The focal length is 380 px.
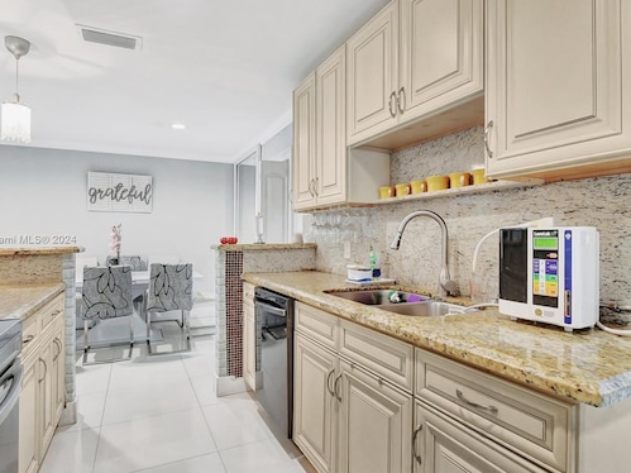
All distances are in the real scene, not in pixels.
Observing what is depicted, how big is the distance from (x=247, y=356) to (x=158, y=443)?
79 centimetres

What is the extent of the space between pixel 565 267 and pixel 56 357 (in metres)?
2.53

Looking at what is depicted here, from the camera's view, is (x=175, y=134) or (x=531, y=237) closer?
(x=531, y=237)

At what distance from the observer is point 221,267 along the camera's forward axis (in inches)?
115

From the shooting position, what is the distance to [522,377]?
2.70ft

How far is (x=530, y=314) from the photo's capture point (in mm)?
1198

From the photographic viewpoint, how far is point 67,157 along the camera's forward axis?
5413 millimetres

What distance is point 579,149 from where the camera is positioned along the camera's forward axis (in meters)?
1.09

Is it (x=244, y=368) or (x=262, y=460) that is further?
(x=244, y=368)

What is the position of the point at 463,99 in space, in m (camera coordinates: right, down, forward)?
(0.58, -0.54, 1.50)

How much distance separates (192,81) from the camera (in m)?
3.19

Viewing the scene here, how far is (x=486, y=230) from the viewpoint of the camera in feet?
5.72

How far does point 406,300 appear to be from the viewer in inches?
79.5

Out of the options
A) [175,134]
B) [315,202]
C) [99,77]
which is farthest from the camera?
[175,134]

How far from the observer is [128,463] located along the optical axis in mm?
2043

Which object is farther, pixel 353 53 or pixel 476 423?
pixel 353 53

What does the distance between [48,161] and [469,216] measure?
5.72m

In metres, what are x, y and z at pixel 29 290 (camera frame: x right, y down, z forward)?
(-1.58, 0.30, 2.13)

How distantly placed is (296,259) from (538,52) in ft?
7.66

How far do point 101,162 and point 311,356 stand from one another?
16.8 feet

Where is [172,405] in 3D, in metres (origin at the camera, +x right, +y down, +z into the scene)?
(-1.02, 1.21, 2.74)

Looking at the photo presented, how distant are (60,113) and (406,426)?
451 cm

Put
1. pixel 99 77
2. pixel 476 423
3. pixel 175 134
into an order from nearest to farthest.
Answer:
1. pixel 476 423
2. pixel 99 77
3. pixel 175 134
